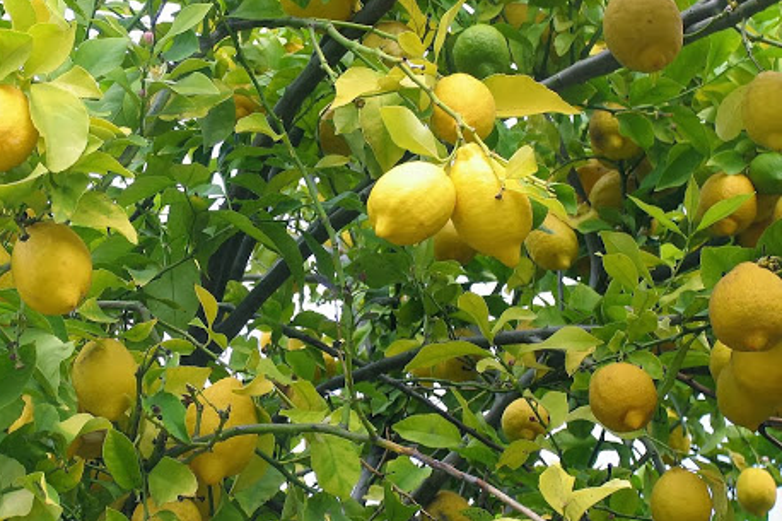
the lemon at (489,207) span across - 0.05 meters
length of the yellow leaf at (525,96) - 0.08 meters
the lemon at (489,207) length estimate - 0.09 meters
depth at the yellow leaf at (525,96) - 1.55 meters
